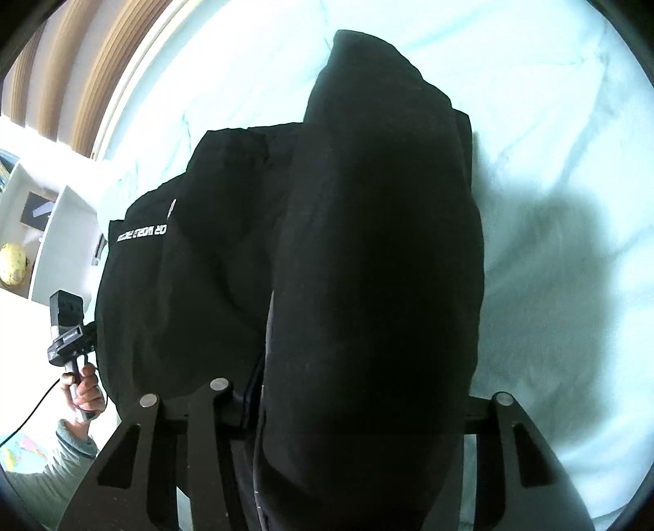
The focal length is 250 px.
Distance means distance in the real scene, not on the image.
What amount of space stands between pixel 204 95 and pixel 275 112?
256 millimetres

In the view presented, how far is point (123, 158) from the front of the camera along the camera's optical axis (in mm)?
609

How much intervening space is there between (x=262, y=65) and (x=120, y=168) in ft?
2.628

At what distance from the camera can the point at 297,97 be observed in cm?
21.2

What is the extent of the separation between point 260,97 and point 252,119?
0.034m

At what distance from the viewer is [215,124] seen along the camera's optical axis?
315 millimetres

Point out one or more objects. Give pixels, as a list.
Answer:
- bed cover (563, 286)
- jacket (376, 244)

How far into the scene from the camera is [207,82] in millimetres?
340

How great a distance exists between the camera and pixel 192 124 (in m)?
0.362

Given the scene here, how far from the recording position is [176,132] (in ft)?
1.312

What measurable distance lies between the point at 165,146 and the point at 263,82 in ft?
1.103

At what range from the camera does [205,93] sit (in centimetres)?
34.2

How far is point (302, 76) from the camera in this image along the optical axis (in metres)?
0.207

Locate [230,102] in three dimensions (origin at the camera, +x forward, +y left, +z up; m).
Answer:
(0.292, 0.142, 0.255)

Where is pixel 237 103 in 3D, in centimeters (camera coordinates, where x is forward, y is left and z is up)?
(28.1, 12.5, 24.0)
